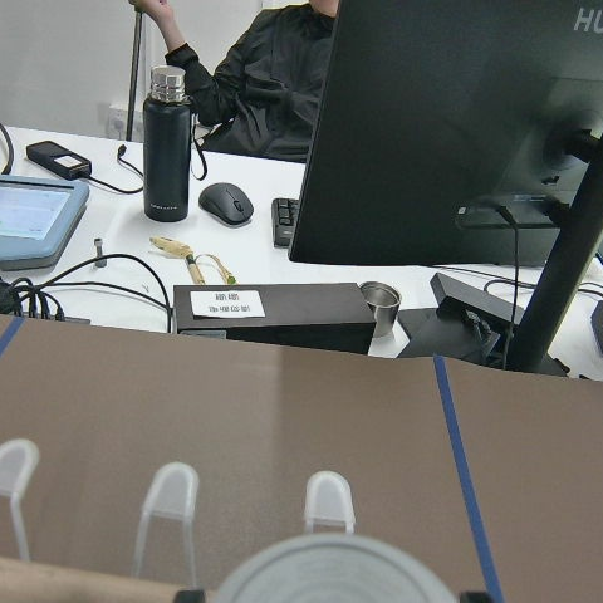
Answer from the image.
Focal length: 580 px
- If you number the objects in this photo along a horizontal line so that the monitor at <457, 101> gets a larger number than the black bottle at <167, 107>, do you start counting from the left or right?
= left
- Would a stick that only spans the distance from the camera to the black bottle at <167, 107> be long enough to touch the monitor from the camera?
= yes
- Suppose you skip the monitor except when it is nearer the camera than the black bottle at <167, 107>. Do you skip the monitor?
= no
- In this photo, which way should my eyes move to go from the black bottle at <167, 107> to the monitor, right or left?
= right
